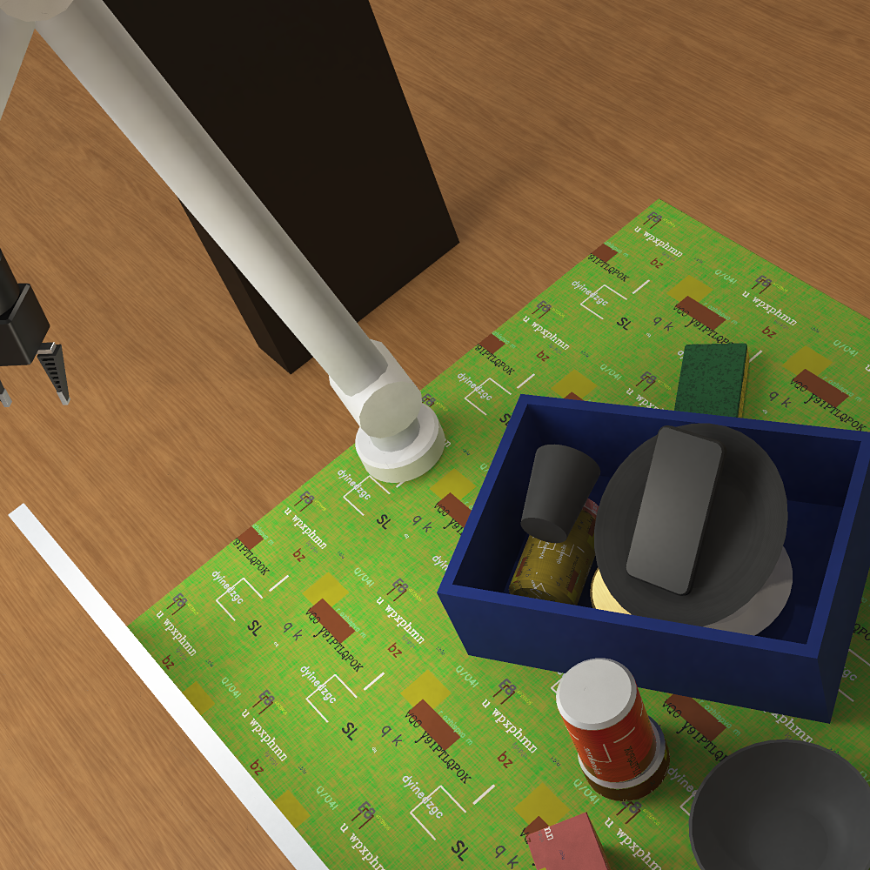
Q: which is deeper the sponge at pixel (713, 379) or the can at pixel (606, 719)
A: The sponge
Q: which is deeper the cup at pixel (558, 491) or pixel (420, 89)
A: Pixel (420, 89)
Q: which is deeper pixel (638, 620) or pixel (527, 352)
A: Pixel (527, 352)
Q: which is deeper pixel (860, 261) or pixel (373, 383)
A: Pixel (860, 261)
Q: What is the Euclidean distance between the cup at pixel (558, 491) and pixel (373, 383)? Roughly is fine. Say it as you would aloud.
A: Twenty-six centimetres
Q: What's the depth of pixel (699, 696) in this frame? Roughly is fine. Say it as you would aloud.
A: One hundred fifty-six centimetres
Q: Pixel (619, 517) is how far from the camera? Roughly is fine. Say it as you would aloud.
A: One hundred sixty-one centimetres
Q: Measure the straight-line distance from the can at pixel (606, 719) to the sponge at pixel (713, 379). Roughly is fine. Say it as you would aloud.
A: Fifty-one centimetres
